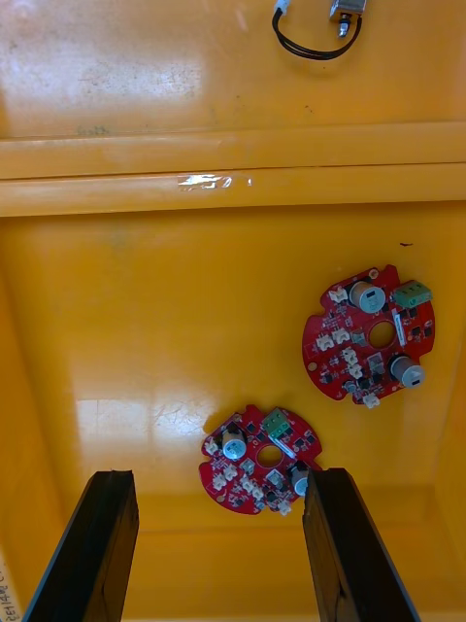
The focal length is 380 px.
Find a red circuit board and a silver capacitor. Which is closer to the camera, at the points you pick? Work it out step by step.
Red circuit board: at (415, 333), depth ≈ 25.0 cm
Silver capacitor: at (364, 296), depth ≈ 21.8 cm
Compare the depths: 21.8 < 25.0
Closer to the camera: silver capacitor
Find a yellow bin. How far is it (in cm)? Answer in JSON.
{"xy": [167, 225], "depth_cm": 23.1}
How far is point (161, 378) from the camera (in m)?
0.268
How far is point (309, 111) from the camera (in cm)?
20.8
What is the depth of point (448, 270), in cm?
23.9
